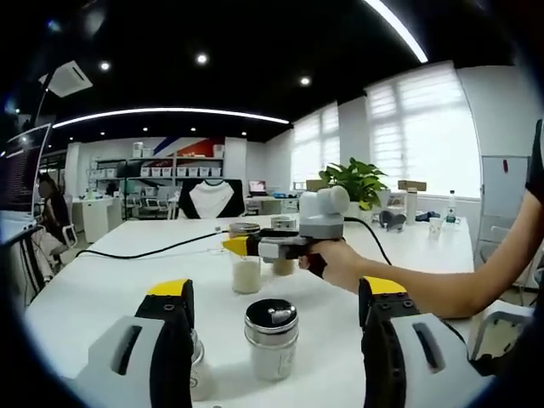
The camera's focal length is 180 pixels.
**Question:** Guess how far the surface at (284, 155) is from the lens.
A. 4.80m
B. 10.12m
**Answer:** A

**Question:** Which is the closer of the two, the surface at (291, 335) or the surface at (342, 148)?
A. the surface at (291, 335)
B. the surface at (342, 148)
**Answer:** A

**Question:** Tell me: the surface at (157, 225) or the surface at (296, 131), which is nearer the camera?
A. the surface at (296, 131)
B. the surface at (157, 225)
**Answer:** B

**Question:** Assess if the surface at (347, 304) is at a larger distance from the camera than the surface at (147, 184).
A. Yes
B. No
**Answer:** B

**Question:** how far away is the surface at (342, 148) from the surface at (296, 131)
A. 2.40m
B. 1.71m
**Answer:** B

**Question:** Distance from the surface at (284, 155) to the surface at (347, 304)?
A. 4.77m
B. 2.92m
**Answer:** A

